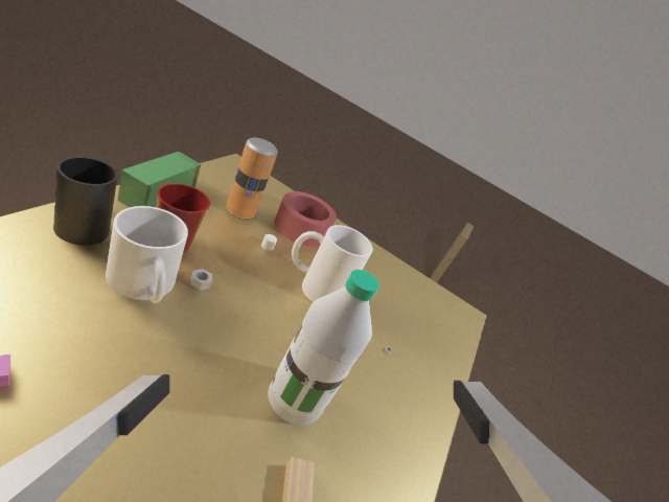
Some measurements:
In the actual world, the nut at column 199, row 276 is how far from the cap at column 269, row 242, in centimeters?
14.4 cm

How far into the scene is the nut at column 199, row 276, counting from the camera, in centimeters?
59.3 cm

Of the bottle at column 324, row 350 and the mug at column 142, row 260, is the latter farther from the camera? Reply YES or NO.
YES

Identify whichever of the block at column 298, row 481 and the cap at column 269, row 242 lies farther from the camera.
the cap

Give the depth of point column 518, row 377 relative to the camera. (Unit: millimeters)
2121 mm

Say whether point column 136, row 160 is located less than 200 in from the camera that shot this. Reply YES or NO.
YES

